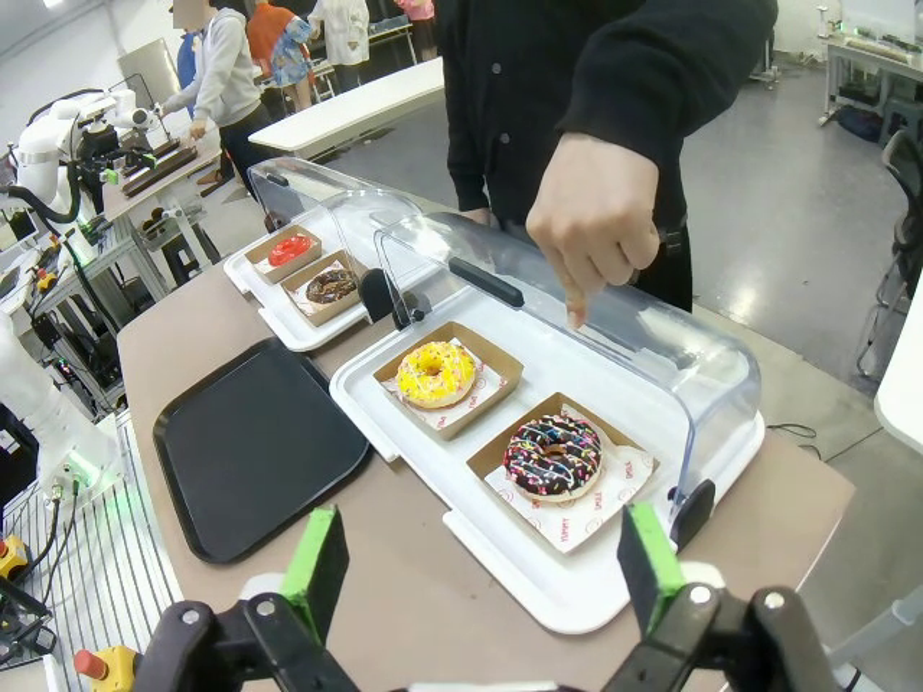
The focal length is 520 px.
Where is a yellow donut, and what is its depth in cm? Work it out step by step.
Location: (437, 371)
Edge pixels: (397, 375), (475, 375)
Size in pixels = 475 - 397 = 78 px
Actual size ≈ 9.4 cm
Depth = focal length × actual size / size in pixels = 520 × 9.4 / 78 = 62.7 cm
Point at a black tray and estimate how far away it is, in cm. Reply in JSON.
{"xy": [254, 446], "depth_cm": 63.7}
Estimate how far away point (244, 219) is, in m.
3.364
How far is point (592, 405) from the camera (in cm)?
56.1
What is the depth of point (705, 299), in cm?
181.4
